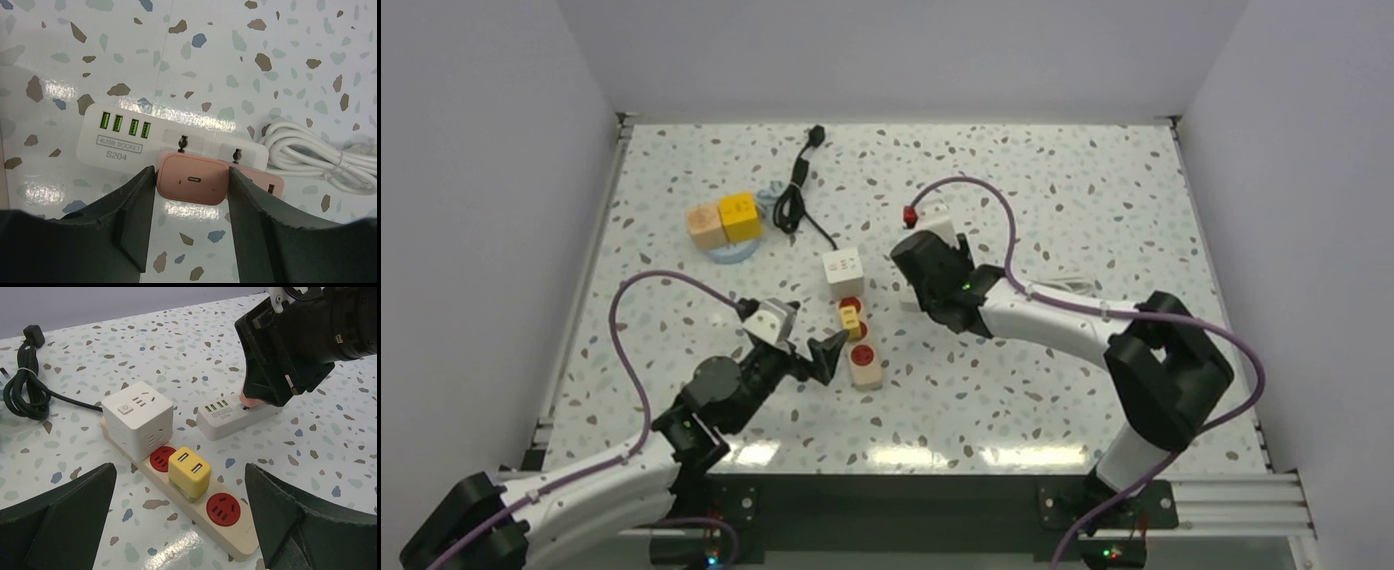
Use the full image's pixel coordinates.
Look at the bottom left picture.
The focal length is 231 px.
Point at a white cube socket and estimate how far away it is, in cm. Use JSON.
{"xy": [138, 419], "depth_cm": 23.5}
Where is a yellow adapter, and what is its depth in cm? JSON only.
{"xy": [190, 474], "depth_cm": 21.4}
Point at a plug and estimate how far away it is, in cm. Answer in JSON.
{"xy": [250, 400], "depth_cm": 32.1}
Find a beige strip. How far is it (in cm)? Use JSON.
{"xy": [236, 534], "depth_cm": 22.9}
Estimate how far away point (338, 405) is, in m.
0.421
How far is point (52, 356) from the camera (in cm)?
43.9
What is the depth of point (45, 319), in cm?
50.8
